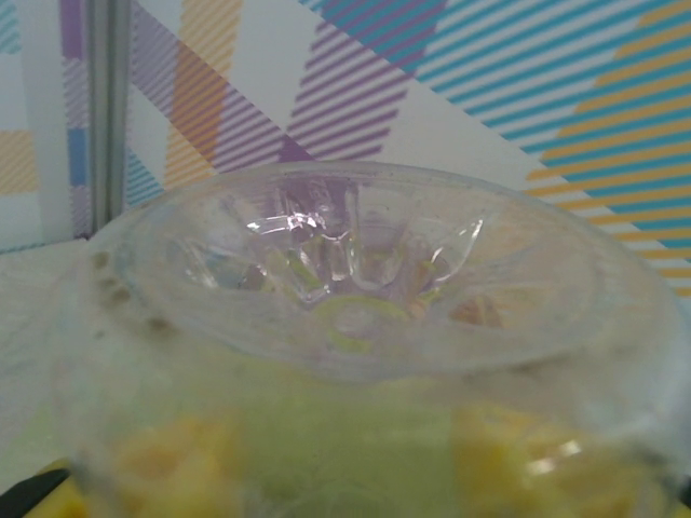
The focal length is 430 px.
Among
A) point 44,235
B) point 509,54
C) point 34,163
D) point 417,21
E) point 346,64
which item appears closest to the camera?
point 509,54

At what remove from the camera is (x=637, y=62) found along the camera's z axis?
6.83 inches

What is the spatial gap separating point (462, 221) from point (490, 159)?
36 millimetres

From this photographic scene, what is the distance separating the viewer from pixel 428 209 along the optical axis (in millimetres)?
241

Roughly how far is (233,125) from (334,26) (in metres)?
0.141

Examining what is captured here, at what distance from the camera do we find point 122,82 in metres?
0.490

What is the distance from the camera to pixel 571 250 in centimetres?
19.8

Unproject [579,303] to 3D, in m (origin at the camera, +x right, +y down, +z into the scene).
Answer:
(0.111, 0.020, 0.197)

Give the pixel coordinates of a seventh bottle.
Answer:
(356,281)

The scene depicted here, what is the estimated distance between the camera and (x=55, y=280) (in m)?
0.550

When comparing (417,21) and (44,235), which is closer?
(417,21)

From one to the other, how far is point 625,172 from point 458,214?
0.078m

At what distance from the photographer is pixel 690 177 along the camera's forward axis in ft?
0.565

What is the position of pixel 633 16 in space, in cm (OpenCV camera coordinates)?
(11.9, -9.9, 17.1)

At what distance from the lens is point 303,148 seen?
324 mm

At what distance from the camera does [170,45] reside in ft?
1.366

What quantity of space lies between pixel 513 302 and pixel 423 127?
11.2 cm

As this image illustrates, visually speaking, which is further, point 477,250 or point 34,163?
point 34,163
